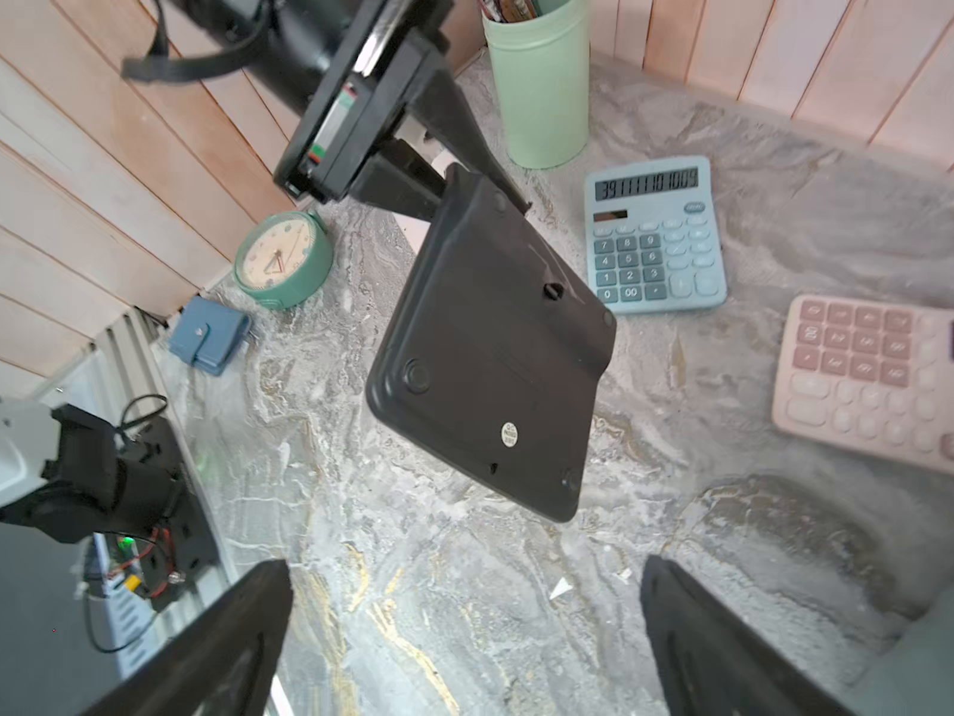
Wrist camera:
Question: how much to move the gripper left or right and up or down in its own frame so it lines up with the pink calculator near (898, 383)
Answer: right by 31.3 centimeters / down by 6.1 centimeters

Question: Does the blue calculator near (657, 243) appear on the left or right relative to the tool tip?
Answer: right

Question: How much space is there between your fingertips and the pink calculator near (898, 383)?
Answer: 37.3 centimeters

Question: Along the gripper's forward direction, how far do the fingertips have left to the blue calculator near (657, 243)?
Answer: 33.5 centimeters

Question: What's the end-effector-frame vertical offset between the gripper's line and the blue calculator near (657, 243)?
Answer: up by 0.3 centimeters

